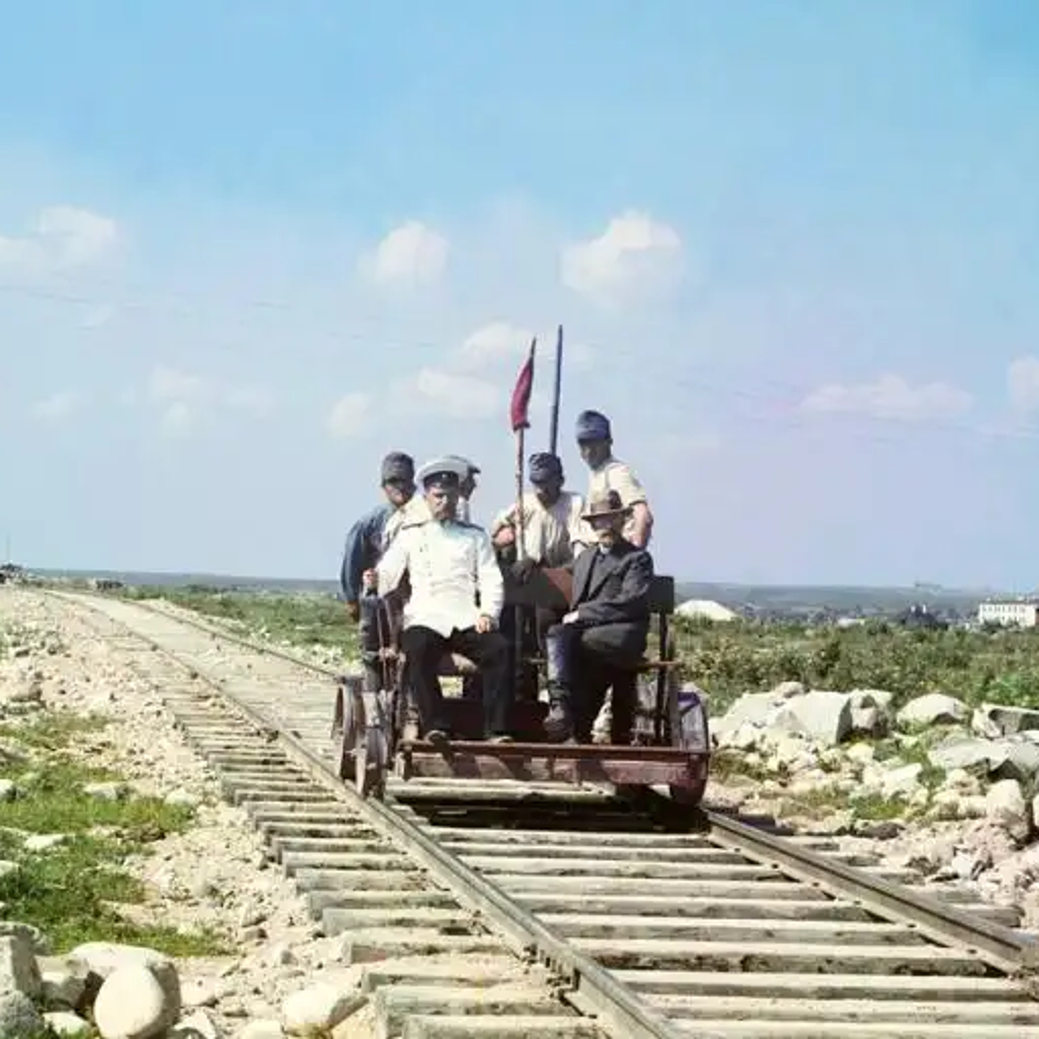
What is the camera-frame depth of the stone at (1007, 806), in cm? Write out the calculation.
Edge pixels: (1012, 779), (1012, 838)
Physical span across the line of sight: about 35.2 cm
Apparent span = 838 - 779 = 59 px
Focal length: about 1860 px
Depth = focal length * physical span / apparent span = 1860 * 35.2 / 59 = 1109.7 cm
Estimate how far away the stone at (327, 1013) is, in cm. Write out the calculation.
Edge pixels: (282, 1022), (363, 993)
Physical span across the line of sight: about 30.0 cm
Apparent span = sqrt((363 - 282)^2 + (1022 - 993)^2) = 86 px
Depth = focal length * physical span / apparent span = 1860 * 30.0 / 86 = 648.8 cm
